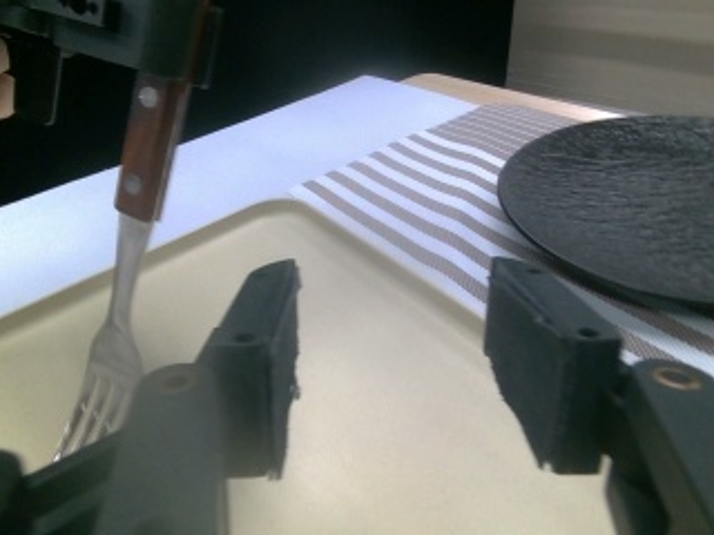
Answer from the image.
Who's closer to the camera, the spot at pixel (242, 322) or the spot at pixel (10, 366)?

The spot at pixel (242, 322) is nearer.

Say how far the spot at pixel (10, 366) is from the spot at pixel (353, 371). Give it in cm.

Estimated: 19.5 cm.

please estimate depth for the spot at pixel (400, 105)
Give it in cm.

The depth is 51.3 cm.

Say the depth of the spot at pixel (56, 286). Give it in cm.

33.2 cm, roughly.

Given the spot at pixel (353, 371) and the spot at pixel (534, 65), return the one farther from the camera.

I'd go with the spot at pixel (534, 65).

Where along the depth axis is the spot at pixel (322, 337), counting from the camera? Give it in cm.

The camera is 25.4 cm from the spot at pixel (322, 337).

What's the distance between the spot at pixel (56, 286) and the spot at pixel (242, 322)? Give it in cm.

Roughly 31.6 cm in a straight line.

